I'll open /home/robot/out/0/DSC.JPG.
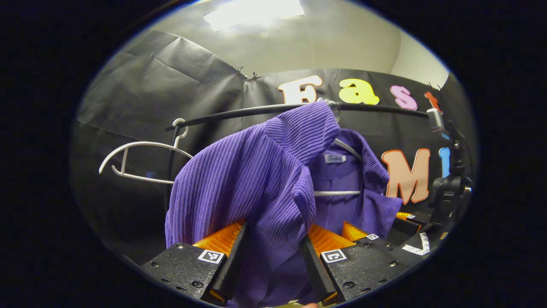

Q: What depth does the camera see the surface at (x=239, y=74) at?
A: Depth: 30.8 inches.
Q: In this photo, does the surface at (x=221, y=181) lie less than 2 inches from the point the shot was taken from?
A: no
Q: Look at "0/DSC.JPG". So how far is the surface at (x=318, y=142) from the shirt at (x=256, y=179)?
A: Around 2.5 inches, point to point.
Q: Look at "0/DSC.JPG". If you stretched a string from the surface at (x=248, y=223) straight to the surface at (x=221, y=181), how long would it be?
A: About 2.1 inches, straight-line.
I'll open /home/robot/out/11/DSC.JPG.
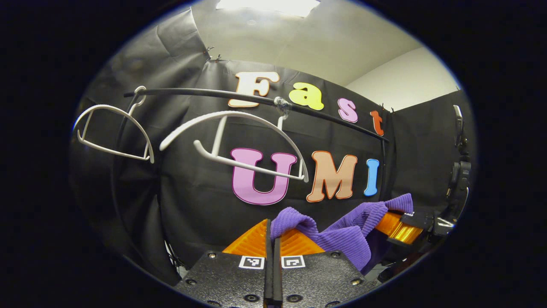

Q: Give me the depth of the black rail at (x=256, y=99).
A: The black rail at (x=256, y=99) sits about 10.6 inches away.
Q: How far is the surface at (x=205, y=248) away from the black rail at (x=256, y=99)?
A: approx 29.5 inches
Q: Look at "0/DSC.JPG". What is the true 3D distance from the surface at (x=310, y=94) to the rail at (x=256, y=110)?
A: Estimated: 20.7 inches.
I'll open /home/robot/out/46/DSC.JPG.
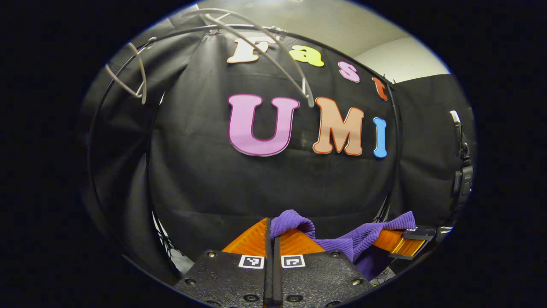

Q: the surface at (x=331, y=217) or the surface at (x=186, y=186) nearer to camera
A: The surface at (x=186, y=186) is closest.
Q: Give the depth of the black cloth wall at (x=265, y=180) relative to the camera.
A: Roughly 21.1 inches from the viewpoint.
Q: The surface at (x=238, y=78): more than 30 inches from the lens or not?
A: no
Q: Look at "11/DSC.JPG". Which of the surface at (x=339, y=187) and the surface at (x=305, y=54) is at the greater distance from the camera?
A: The surface at (x=305, y=54), by depth.
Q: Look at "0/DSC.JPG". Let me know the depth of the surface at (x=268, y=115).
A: It's 27.2 inches away.
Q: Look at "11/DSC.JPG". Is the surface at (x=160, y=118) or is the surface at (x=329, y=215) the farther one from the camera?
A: The surface at (x=329, y=215).
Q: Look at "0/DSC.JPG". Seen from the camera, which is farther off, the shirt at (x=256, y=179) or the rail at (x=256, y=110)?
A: The rail is the farther one.
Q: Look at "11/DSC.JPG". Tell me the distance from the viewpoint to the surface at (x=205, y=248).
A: That's 18.1 inches.
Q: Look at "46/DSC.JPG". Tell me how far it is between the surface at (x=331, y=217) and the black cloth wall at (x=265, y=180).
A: 16.4 inches
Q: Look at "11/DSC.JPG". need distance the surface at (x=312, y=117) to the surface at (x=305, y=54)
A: Just about 52.5 inches.
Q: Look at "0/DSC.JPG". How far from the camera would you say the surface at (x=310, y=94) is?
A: 24.9 inches, roughly.
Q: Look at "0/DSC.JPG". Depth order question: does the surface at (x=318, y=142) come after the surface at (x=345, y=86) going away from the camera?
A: no
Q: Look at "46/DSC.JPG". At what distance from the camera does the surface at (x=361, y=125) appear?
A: About 23.2 inches.
